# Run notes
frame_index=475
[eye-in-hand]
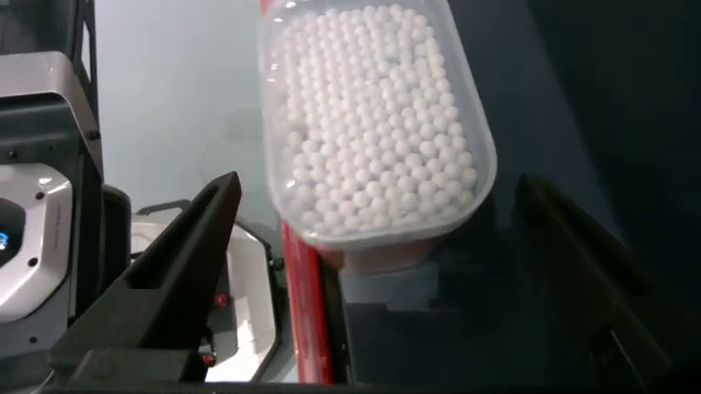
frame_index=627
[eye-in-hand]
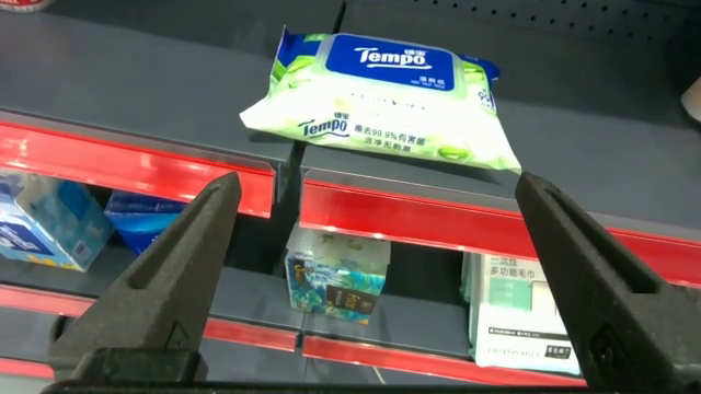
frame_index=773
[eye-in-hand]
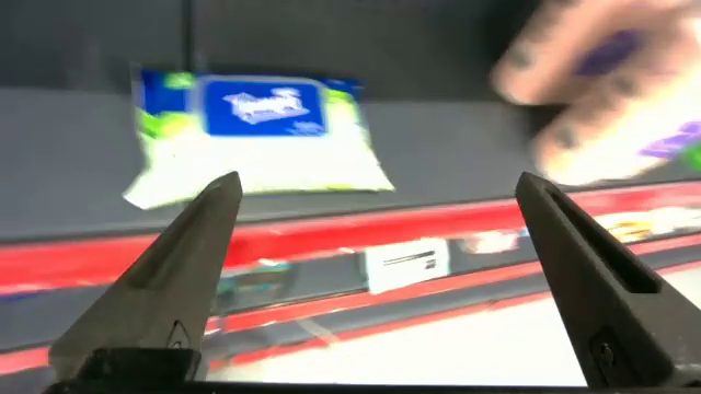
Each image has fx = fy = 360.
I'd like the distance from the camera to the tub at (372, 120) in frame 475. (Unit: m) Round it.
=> ~0.10 metres.
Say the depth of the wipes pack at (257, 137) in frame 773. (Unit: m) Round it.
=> ~0.27 metres.
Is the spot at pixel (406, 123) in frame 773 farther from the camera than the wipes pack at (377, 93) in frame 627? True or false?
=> True.
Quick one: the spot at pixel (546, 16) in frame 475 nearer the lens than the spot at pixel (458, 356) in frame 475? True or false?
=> False.
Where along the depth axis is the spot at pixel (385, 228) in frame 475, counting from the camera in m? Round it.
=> ~0.10 metres.
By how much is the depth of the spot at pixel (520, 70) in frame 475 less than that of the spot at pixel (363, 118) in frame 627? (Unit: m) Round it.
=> 0.06 metres.
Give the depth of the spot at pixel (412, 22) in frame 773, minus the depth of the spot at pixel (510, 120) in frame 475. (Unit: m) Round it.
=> 0.29 metres.
